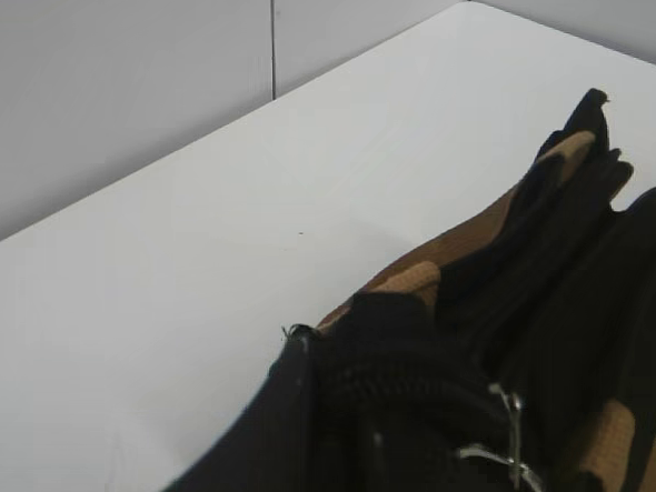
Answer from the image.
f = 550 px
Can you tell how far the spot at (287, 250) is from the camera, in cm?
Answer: 47.8 centimetres
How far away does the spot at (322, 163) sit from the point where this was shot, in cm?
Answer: 56.9 centimetres
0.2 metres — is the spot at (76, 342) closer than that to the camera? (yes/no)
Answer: no
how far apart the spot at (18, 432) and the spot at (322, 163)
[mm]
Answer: 356 millimetres
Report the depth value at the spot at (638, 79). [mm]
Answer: 727 millimetres
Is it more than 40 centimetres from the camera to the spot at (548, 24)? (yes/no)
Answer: yes
